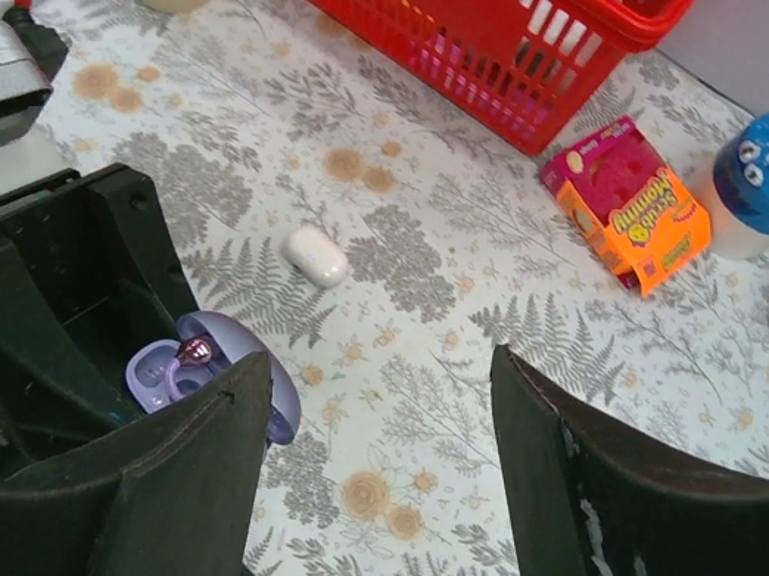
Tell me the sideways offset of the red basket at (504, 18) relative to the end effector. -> Just about 9.7 centimeters to the right.
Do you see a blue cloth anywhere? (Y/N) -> N
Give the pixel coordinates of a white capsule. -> (315, 255)
